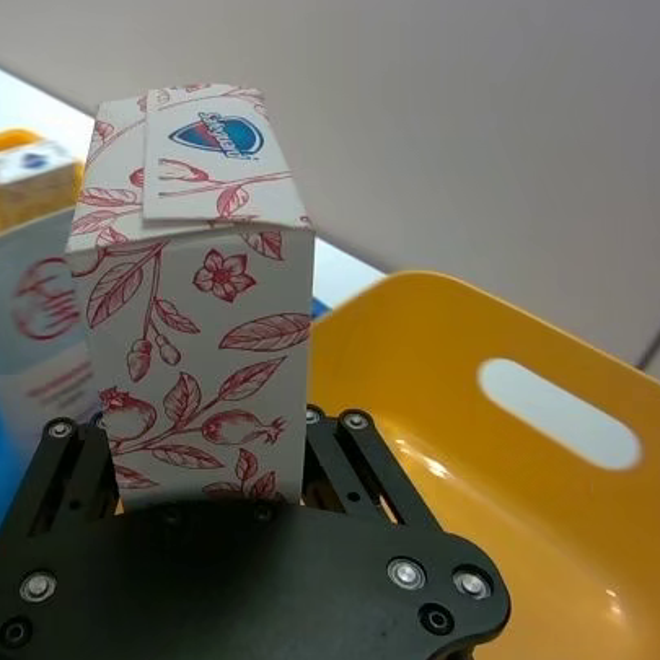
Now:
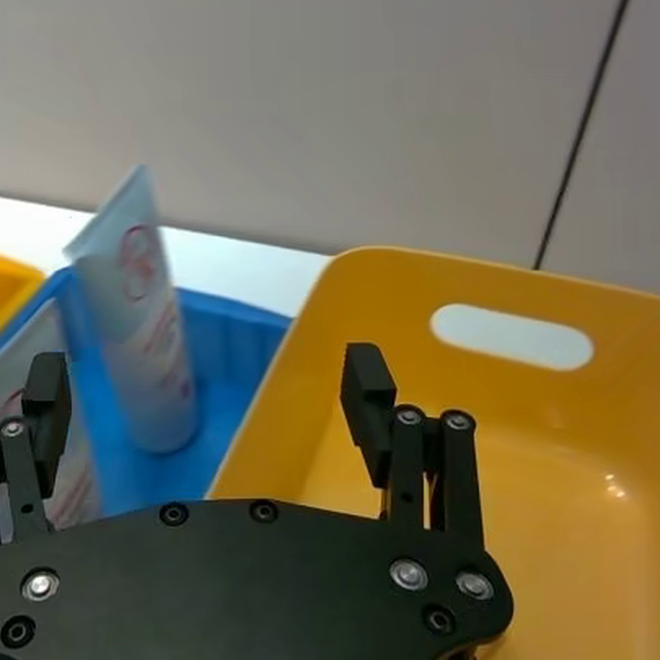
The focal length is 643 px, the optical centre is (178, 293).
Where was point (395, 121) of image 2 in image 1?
[533, 175]
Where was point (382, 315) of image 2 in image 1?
[433, 347]
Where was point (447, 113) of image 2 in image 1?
[591, 182]
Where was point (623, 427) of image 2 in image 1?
[644, 550]
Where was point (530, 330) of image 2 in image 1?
[602, 434]
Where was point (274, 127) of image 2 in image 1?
[411, 148]
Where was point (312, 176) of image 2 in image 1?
[433, 208]
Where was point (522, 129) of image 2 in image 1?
out of view
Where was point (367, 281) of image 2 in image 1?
[428, 307]
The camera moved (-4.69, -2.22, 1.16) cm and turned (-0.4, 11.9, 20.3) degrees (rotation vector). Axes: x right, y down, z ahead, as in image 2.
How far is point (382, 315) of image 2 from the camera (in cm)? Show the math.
Match in image 1: (433, 347)
Lens distortion: small
Without the rotation = (433, 347) rotated by (0.4, -11.9, -20.3) degrees = (293, 276)
Shift in x = 293 - 382 = -89 px
Pixels from centre = 293 - 178 = 115 px
Depth = (focal length * move right - pixels from centre * move ahead) / shift = (643 * (-4.69) - 115 * 1.16) / (-89) = (-3015.67 - 133.4) / (-89) = -3149.07 / (-89) = 35.4 cm
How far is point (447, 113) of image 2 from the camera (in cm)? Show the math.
Match in image 1: (591, 182)
Lens distortion: small
Without the rotation = (591, 182) rotated by (0.4, -11.9, -20.3) degrees = (369, 86)
Shift in x = 369 - 447 = -78 px
Pixels from centre = 369 - 178 = 191 px
Depth = (focal length * move right - pixels from centre * move ahead) / shift = (643 * (-4.69) - 191 * 1.16) / (-78) = (-3015.67 - 221.56) / (-78) = -3237.23 / (-78) = 41.5 cm
